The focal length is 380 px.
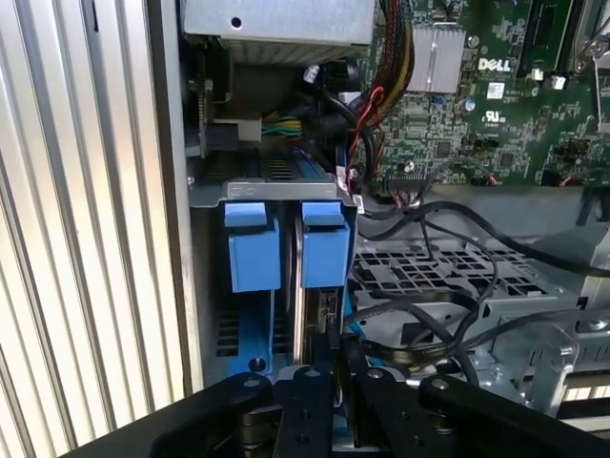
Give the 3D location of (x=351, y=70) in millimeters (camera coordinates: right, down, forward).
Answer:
(30, -106, 244)

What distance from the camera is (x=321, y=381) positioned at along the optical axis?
0.328ft

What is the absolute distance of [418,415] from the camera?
0.080 meters

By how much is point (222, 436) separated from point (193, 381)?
0.080m

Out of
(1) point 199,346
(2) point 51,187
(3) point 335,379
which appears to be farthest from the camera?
(2) point 51,187

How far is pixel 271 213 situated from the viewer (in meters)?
0.162

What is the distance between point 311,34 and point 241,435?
121 millimetres

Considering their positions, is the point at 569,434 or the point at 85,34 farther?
the point at 85,34

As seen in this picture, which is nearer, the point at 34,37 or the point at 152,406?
the point at 34,37

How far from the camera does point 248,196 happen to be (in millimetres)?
150

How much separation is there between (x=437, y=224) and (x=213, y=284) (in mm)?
209

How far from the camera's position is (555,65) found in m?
0.263

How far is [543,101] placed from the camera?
305 millimetres

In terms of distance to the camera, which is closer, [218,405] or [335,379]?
[218,405]

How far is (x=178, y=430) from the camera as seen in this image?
7.7 centimetres

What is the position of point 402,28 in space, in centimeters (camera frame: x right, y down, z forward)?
(5.3, -11.1, 20.3)

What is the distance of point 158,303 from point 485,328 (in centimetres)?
26.4

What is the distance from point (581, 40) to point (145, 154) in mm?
349

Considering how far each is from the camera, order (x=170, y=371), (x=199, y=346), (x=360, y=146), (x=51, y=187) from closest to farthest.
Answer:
(x=199, y=346), (x=360, y=146), (x=51, y=187), (x=170, y=371)

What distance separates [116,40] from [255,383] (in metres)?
0.270

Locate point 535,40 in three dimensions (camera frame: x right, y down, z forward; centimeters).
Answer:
(17.1, -14.3, 27.6)

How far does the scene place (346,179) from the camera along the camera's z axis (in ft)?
0.793

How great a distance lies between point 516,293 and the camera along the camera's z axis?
0.904ft
